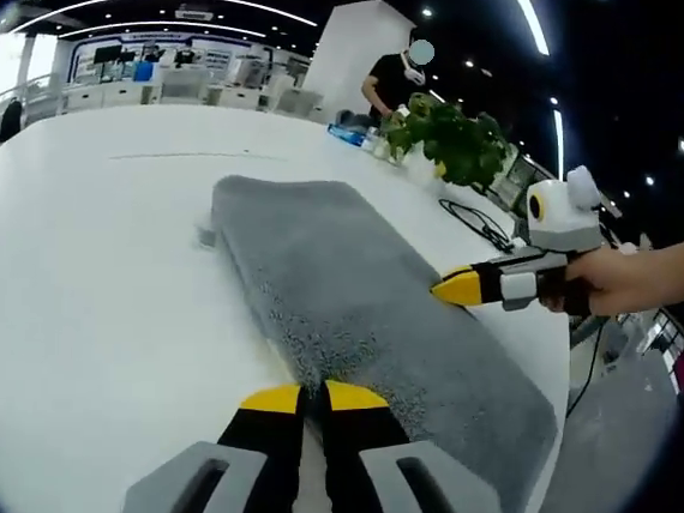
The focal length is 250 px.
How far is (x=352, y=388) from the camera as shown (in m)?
0.10

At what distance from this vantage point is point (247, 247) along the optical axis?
168 millimetres

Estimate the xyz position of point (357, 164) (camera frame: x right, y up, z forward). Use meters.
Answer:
(0.037, 0.217, 0.574)

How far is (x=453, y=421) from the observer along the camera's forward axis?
11.7cm

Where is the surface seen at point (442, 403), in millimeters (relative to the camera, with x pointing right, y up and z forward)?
(61, -86, 125)

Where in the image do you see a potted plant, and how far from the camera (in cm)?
[454, 139], 57.7 cm

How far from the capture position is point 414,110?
2.107 feet

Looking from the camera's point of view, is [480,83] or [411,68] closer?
[411,68]

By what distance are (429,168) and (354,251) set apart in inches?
23.76

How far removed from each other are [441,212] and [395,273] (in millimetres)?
389

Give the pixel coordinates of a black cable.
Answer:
(483, 223)

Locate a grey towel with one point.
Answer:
[345, 289]

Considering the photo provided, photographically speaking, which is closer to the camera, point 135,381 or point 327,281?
point 135,381

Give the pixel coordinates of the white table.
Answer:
(81, 277)

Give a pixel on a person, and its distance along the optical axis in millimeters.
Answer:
[391, 83], 1357 millimeters

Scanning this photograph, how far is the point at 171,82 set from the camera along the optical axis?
1535 millimetres

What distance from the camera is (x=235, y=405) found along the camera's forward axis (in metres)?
0.10

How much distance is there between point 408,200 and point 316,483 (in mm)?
489

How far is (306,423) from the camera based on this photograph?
98 mm

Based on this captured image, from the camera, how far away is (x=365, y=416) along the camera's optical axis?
0.08 metres

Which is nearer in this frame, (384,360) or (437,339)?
(384,360)

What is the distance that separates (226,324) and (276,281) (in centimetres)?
4.1
